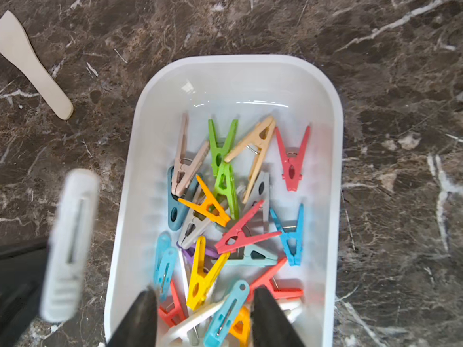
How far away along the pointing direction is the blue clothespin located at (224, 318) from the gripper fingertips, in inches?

2.9 inches from the fingertips.

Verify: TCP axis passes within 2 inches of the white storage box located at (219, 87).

Yes

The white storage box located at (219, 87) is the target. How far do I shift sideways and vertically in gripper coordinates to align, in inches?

It's 0.5 inches right and 1.1 inches up.

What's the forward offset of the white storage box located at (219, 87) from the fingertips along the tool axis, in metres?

0.186 metres ahead.

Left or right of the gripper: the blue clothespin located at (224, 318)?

Easy: right.

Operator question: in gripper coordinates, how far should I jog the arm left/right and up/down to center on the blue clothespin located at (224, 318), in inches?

You'd move 0.6 inches right and 4.7 inches down.

